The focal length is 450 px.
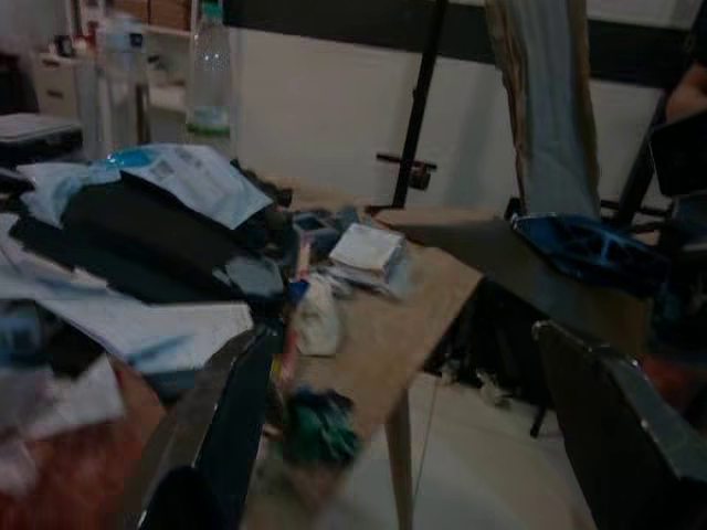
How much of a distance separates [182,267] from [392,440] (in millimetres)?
553

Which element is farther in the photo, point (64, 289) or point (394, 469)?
point (394, 469)

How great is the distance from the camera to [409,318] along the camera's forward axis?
458mm

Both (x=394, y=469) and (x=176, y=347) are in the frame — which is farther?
(x=394, y=469)

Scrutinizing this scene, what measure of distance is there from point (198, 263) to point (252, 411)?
30.8 centimetres

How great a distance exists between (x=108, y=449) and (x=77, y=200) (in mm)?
258

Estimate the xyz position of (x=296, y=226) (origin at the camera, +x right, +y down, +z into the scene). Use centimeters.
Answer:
(-7.3, -4.2, 51.8)

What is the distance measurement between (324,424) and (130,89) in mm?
591

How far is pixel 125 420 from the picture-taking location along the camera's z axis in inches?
8.98

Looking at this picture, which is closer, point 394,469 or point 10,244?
point 10,244

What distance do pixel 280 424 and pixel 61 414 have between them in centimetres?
11.9

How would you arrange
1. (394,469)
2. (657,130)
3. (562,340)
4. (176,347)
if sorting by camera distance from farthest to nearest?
1. (394,469)
2. (176,347)
3. (657,130)
4. (562,340)

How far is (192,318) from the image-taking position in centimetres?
30.4

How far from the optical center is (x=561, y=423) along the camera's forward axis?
9.5 cm

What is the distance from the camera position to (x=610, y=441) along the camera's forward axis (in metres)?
0.076

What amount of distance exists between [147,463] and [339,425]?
0.233m

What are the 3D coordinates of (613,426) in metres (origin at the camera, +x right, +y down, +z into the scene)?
(0.043, 0.028, 0.075)

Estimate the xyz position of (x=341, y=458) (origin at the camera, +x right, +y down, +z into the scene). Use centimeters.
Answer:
(-1.1, 12.0, 27.3)

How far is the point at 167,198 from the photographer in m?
0.428

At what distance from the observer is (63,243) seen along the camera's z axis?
354mm

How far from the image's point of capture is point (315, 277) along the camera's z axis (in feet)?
1.451

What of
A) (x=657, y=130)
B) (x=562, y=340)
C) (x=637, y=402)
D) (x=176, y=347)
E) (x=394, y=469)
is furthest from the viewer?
(x=394, y=469)

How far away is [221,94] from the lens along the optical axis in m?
0.712
